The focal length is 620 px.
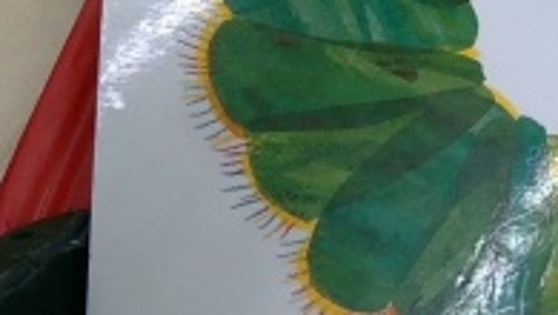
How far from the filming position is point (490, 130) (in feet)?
0.288

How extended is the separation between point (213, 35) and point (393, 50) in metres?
0.026

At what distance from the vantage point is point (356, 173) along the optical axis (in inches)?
3.26

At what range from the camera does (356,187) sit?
82 mm

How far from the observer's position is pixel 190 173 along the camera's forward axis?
8.1 cm

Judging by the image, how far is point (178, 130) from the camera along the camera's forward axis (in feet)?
0.273

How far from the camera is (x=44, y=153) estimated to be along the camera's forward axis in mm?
101

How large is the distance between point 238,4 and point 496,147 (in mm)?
42

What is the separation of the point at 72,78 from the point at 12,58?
0.061 ft

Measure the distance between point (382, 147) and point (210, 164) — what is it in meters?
0.023

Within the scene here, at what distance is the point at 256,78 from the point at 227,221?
0.067 ft

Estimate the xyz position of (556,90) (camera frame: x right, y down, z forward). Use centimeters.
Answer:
(4.3, -1.1, 9.2)

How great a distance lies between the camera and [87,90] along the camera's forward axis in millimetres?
106

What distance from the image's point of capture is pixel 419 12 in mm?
94

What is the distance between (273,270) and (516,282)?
33mm

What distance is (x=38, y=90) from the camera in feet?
0.380

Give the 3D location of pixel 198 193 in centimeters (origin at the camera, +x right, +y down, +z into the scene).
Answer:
(-1.0, 0.5, 8.0)

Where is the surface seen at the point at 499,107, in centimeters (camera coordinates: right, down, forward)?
(3.3, -0.7, 8.9)
